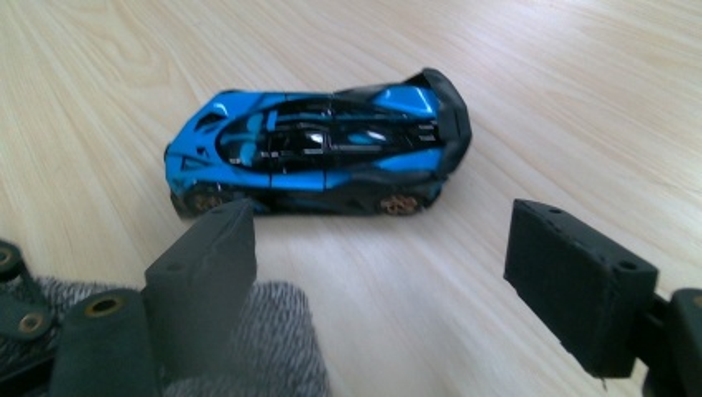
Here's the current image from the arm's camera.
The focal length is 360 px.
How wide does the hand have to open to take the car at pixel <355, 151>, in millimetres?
Looks like 62 mm.

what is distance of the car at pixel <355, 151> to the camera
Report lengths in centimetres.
About 16.1 cm.

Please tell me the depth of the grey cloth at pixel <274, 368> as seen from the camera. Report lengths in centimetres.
The camera is 12.8 cm from the grey cloth at pixel <274, 368>.

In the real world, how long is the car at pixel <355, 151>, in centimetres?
I make the car at pixel <355, 151> about 14.5 cm.

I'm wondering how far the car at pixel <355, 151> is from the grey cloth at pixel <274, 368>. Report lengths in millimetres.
93 mm or so.

